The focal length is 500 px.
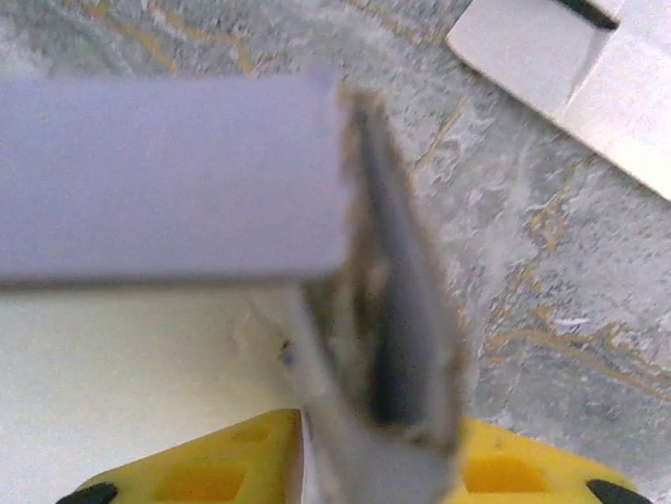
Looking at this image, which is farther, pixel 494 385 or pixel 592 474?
pixel 494 385

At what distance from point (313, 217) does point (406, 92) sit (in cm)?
4.2

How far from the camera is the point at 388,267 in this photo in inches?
5.19

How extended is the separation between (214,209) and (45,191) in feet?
0.130

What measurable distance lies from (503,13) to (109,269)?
0.382 ft

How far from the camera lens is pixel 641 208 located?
13.7cm

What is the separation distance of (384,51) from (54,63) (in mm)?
84

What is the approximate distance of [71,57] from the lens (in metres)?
0.124

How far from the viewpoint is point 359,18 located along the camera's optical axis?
0.415 ft

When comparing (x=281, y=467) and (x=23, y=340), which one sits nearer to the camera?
(x=281, y=467)

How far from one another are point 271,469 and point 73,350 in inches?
3.06

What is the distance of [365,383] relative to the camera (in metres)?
0.126

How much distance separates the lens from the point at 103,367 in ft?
0.412

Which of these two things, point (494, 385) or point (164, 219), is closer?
point (164, 219)

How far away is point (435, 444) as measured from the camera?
0.076 metres

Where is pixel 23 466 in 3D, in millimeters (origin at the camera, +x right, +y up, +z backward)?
(-82, -56, -132)

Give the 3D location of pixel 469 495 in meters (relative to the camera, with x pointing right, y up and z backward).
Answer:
(0.017, -0.030, -0.061)

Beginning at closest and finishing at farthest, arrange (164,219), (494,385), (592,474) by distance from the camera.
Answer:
(592,474) → (164,219) → (494,385)

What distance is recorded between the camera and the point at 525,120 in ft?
0.434

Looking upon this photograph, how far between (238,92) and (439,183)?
57 mm

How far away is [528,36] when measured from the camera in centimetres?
12.6

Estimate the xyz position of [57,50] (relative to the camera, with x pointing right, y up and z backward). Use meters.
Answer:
(-0.070, 0.051, -0.124)

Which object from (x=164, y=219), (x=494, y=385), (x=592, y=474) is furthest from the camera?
(x=494, y=385)
